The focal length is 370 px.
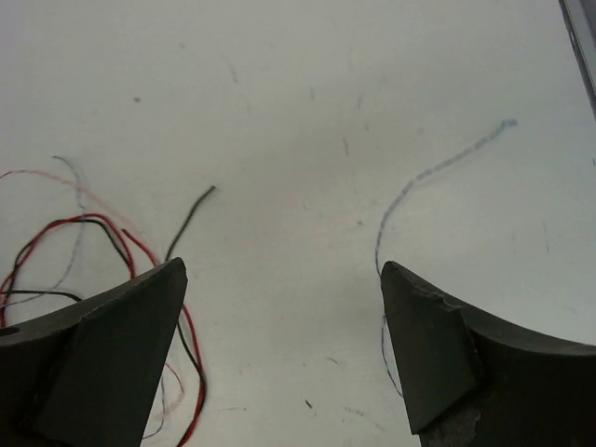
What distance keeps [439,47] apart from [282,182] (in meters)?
0.177

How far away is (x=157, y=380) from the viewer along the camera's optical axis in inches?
4.78

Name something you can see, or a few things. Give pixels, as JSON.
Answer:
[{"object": "separate blue-grey wire", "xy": [419, 177]}]

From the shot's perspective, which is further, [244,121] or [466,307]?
[244,121]

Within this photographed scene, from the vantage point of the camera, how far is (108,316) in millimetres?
89

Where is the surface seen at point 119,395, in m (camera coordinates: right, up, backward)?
(-0.047, -0.044, -0.095)

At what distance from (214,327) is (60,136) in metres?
0.279

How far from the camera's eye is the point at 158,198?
0.370m

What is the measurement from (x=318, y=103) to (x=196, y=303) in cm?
22.1

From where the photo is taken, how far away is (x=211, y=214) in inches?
13.95

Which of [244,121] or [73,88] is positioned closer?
[244,121]

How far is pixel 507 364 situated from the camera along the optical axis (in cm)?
6.1

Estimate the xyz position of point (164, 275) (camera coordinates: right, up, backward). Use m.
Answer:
(-0.046, -0.016, -0.126)

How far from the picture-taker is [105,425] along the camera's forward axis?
88mm

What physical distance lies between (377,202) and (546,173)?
131mm

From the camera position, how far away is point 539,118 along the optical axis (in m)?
0.284

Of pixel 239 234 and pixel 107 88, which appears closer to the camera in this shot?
pixel 239 234

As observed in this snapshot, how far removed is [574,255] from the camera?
27.4cm
